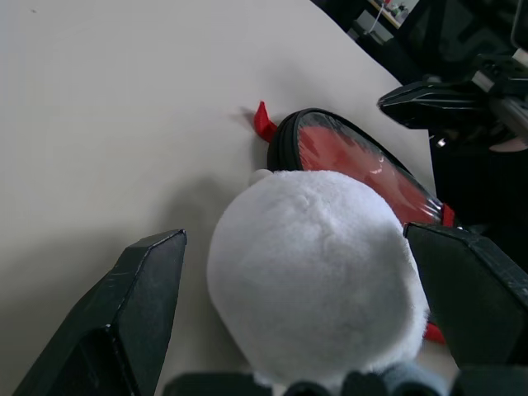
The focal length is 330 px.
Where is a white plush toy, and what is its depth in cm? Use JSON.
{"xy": [318, 271], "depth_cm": 9.2}
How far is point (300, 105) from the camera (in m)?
0.300
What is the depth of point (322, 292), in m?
0.090
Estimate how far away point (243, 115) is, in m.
0.230
